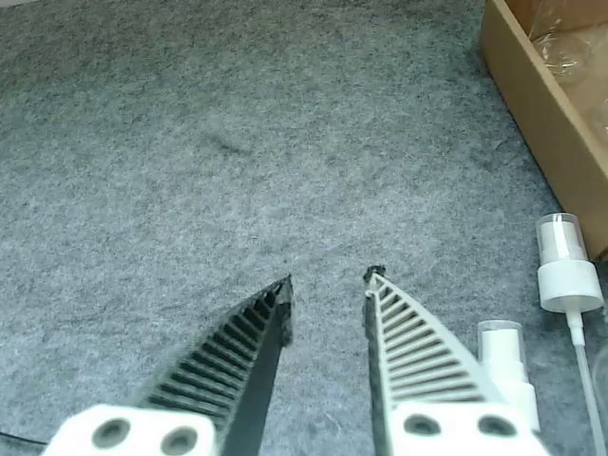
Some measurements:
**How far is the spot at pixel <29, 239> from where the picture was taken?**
It's about 25.8 cm away.

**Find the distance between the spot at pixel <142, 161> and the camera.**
Roughly 27.3 cm.

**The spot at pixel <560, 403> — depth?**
Roughly 17.8 cm from the viewpoint.

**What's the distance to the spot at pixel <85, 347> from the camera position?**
22.1 cm or so.

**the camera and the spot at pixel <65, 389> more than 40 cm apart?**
No.

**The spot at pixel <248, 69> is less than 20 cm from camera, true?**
No.

